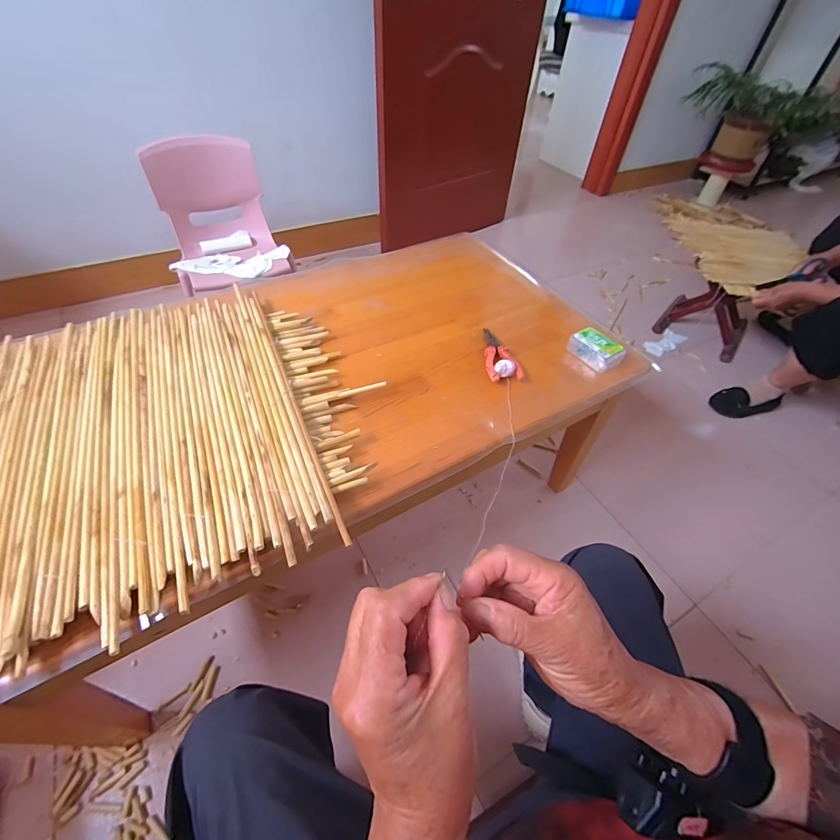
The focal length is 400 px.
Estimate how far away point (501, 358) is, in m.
0.711
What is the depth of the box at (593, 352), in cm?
73.0
